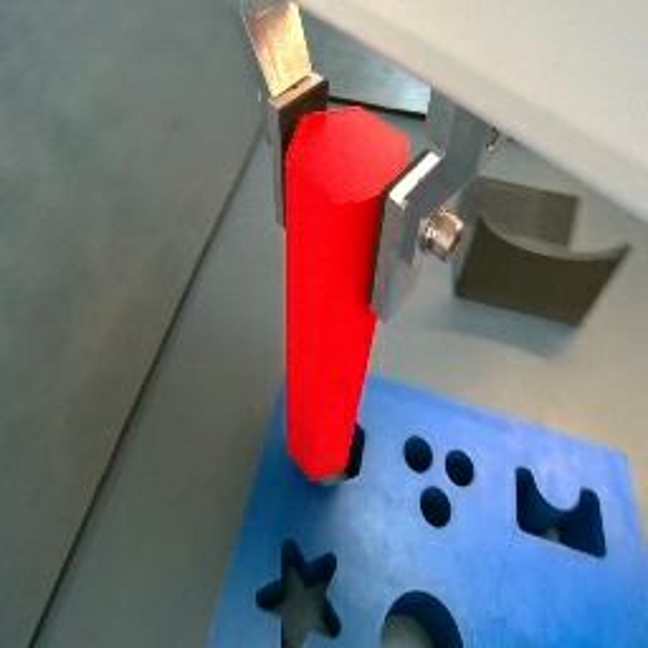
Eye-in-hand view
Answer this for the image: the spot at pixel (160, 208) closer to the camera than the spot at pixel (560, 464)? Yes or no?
No
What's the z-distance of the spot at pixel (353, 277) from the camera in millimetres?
Approx. 133 mm
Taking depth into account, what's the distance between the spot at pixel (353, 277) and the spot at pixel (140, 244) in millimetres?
Approx. 264 mm
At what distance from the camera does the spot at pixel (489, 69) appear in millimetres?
Approx. 68 mm
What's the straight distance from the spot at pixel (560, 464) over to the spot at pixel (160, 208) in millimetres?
Approx. 348 mm
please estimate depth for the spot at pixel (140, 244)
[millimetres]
Approx. 337 mm
